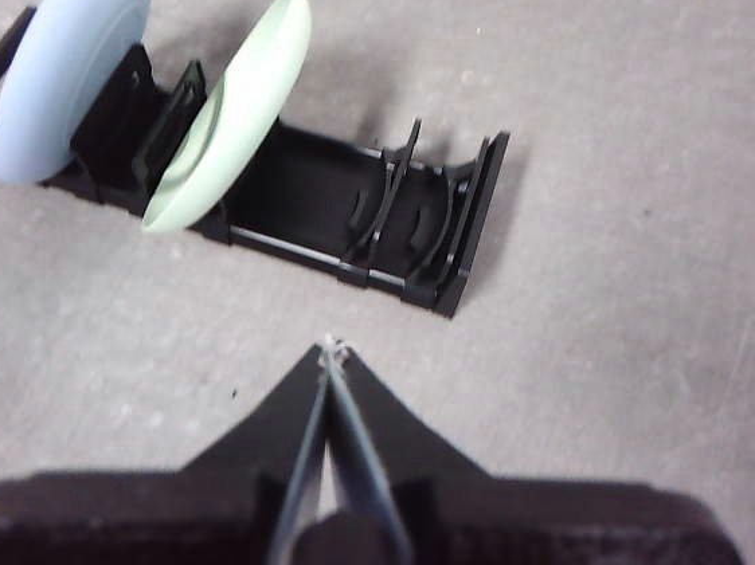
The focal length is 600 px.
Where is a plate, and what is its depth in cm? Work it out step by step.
Location: (237, 116)
Edge pixels: (164, 231), (308, 1)
Apparent size = √((308 − 164)² + (231 − 1)²) = 271 px
Physical size ≈ 16.8 cm
Depth = focal length × physical size ÷ apparent size = 600 × 16.8 ÷ 271 = 37.2 cm
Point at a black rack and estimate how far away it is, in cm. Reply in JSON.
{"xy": [356, 215], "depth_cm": 47.5}
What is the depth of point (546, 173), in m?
0.502
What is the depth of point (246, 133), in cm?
34.3
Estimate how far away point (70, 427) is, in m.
0.422
